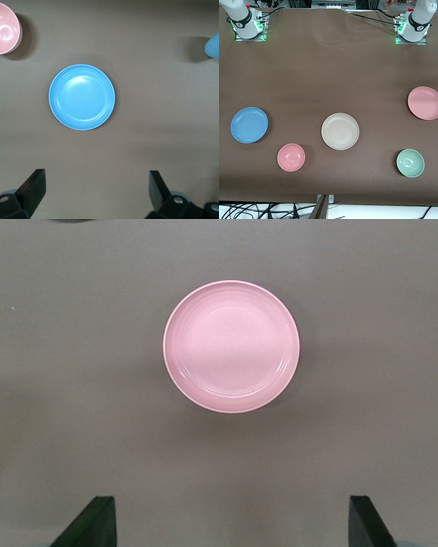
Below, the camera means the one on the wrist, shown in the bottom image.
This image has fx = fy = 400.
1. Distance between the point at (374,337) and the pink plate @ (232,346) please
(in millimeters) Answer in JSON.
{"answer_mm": 216}
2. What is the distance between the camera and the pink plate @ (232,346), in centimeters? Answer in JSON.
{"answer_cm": 59.4}
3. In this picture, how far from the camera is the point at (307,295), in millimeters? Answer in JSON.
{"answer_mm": 565}
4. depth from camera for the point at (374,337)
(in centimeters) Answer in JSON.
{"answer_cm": 57.7}
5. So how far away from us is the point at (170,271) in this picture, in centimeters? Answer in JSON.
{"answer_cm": 56.9}
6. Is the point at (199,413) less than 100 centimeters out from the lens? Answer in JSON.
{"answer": true}
